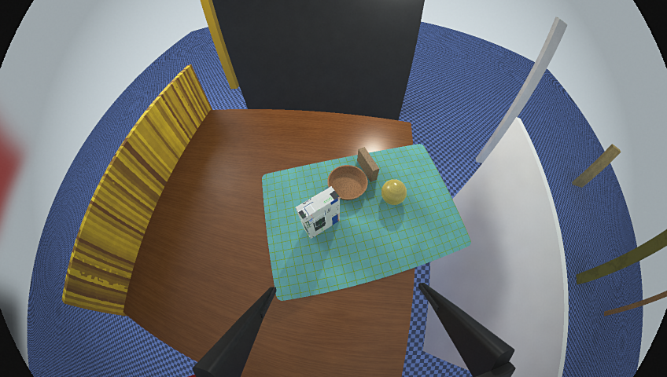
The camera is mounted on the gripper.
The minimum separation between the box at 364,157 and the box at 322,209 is 11.7 centimeters.
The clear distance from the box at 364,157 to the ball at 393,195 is 3.1 centimeters.
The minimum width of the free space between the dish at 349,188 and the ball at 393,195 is 3.3 centimeters.
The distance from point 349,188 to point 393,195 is 10.8 centimeters.
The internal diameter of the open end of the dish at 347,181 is 8.5 centimeters.
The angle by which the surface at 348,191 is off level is 0 deg.
